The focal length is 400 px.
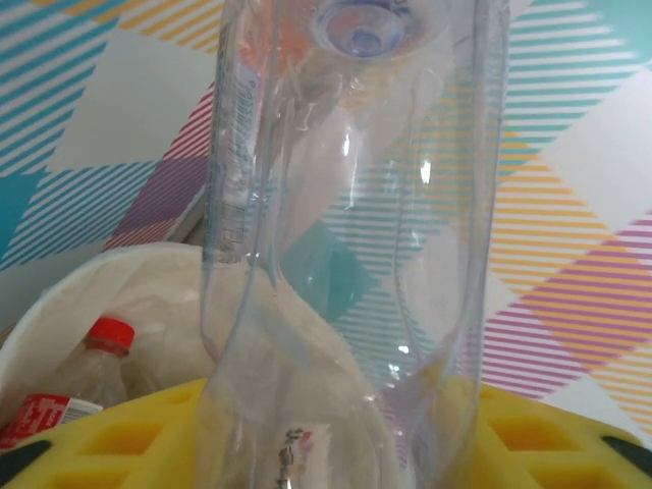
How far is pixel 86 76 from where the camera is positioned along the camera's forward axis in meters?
0.177

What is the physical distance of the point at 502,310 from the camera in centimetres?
35.5

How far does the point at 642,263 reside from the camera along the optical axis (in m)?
0.308

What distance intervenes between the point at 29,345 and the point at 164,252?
9.9 centimetres

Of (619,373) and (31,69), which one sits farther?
(619,373)

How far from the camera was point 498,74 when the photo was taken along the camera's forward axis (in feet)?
0.993

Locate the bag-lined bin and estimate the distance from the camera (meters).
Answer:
(61, 307), 0.219 meters

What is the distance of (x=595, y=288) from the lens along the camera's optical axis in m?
0.325

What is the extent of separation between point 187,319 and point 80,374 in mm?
97

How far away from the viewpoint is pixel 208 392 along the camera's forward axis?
0.262ft

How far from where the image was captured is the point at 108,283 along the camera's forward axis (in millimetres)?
254

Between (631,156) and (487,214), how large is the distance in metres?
0.107

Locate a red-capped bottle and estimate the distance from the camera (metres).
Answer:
(103, 351), 0.283 metres

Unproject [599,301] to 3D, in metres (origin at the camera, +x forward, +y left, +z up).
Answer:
(0.326, -0.230, -0.046)

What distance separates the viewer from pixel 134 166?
26.6 cm

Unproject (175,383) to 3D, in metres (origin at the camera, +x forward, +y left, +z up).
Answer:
(0.387, 0.141, -0.134)

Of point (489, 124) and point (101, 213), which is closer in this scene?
point (101, 213)

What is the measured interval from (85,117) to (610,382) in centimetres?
43.2

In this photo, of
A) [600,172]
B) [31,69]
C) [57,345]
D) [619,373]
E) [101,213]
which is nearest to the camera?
[31,69]
